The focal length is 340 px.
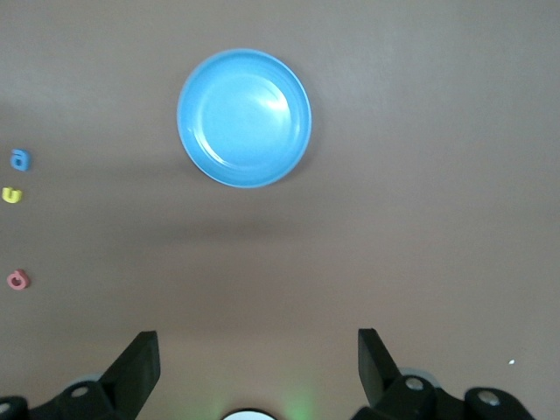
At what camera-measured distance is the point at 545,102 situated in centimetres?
48.9

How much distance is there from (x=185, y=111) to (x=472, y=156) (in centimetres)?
43.9

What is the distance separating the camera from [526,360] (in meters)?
0.606

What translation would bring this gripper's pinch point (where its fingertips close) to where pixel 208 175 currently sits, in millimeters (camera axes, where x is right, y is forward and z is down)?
(-103, 360, -115)

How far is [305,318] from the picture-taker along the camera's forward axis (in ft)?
1.987

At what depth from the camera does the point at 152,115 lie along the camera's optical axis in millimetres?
523

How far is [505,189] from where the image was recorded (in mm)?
526

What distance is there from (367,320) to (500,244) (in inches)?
10.01

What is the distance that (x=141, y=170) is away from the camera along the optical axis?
0.548 meters

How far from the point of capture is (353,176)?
1.749ft

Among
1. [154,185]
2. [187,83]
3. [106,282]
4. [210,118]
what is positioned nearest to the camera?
[187,83]

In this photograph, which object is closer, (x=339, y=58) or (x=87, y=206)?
(x=339, y=58)

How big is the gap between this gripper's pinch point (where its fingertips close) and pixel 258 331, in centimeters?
48.2

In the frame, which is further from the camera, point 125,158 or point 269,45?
point 125,158

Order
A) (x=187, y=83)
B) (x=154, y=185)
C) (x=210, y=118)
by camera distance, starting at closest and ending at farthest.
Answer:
(x=187, y=83) → (x=210, y=118) → (x=154, y=185)

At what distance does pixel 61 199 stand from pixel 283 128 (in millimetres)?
393

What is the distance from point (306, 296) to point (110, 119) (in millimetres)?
433

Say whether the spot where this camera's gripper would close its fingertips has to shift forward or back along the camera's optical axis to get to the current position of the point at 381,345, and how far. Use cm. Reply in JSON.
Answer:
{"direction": "back", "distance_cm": 3.4}

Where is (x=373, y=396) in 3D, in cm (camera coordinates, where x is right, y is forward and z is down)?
(3.4, 12.4, 6.9)

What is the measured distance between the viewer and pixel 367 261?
0.570 metres

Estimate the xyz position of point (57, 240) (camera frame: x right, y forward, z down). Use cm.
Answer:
(-39.4, 58.9, 5.0)

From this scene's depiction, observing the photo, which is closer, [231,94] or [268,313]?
[231,94]

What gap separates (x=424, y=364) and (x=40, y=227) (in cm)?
72.9

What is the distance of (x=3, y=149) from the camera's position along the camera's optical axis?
21.60 inches

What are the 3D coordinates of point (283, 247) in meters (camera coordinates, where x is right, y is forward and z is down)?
(0.002, 0.572, 0.060)

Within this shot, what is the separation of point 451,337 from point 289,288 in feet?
1.002

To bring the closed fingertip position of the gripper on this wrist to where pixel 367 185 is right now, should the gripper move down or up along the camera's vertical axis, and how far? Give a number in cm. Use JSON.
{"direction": "up", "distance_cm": 10.0}
